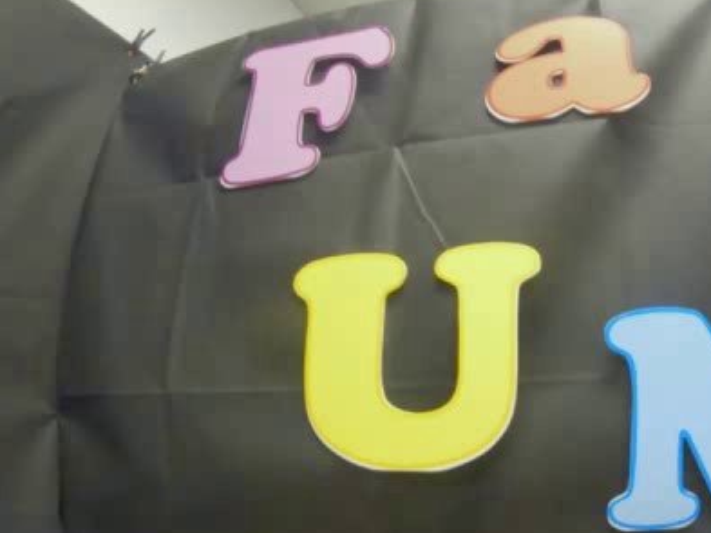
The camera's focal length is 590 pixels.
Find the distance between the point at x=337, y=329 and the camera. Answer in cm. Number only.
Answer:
87.1
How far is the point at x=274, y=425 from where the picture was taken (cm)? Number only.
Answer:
85.5
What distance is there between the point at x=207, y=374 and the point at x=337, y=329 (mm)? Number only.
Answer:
243
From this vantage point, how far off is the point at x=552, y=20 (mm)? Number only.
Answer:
985
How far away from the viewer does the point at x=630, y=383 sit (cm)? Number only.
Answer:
70.0
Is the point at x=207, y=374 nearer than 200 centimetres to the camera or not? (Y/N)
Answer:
Y.
